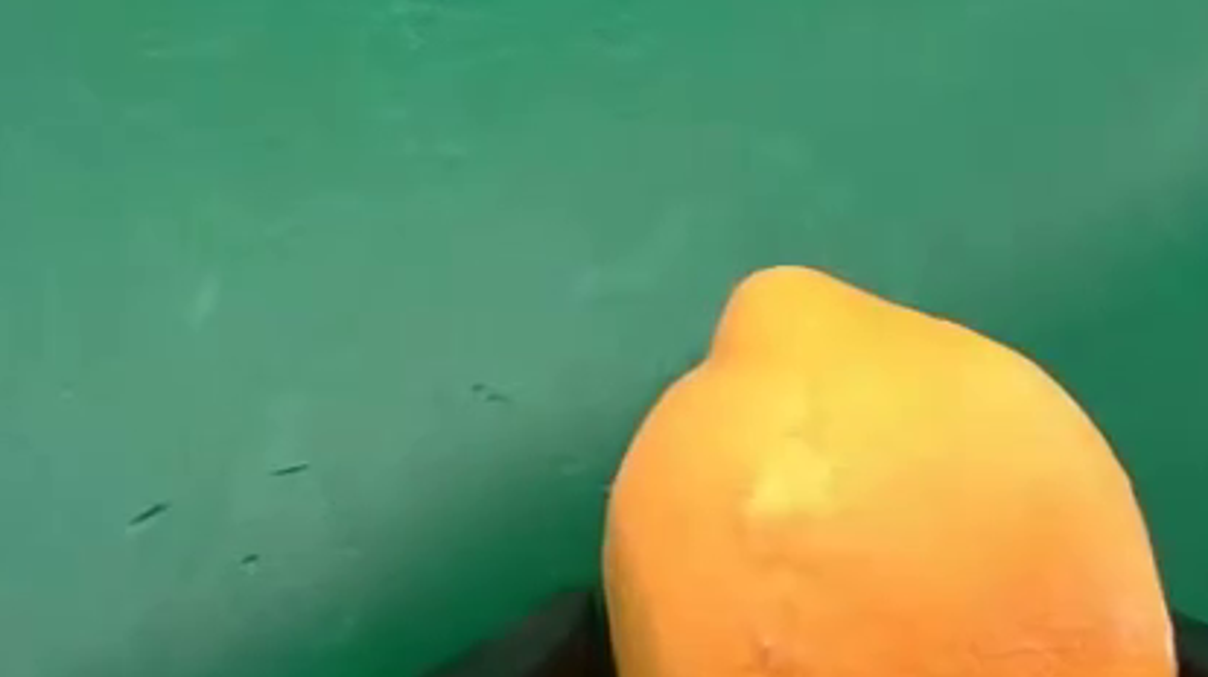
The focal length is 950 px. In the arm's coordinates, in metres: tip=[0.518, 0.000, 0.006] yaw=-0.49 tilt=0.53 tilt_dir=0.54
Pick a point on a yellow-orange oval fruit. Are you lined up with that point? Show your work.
Yellow-orange oval fruit: pixel (894, 640)
Spot straight below the gripper: (827, 639)
Offset right in the image ≈ -0.009 m, after correcting for the viewing angle (in raw pixels, the point is right of the landing spot)
Offset up in the image ≈ 0.002 m
Image right, in the arm's axes = (cos(yaw), sin(yaw)) = (cos(-0.49), sin(-0.49)) = (0.882, -0.471)
Image up, in the arm's axes = (-sin(yaw), cos(yaw)) = (0.471, 0.882)
Move = offset right × image right + offset up × image up = -0.009 × (0.882, -0.471) + 0.002 × (0.471, 0.882) = (-0.007, 0.006) m
Target = tip + move = (0.518, 0.000) + (-0.007, 0.006) = (0.511, 0.006) m
Length of the move = √((-0.007)² + 0.006²) = 0.009 m
Lined up (within 0.02 m)? 0.009 < 0.02, so yes
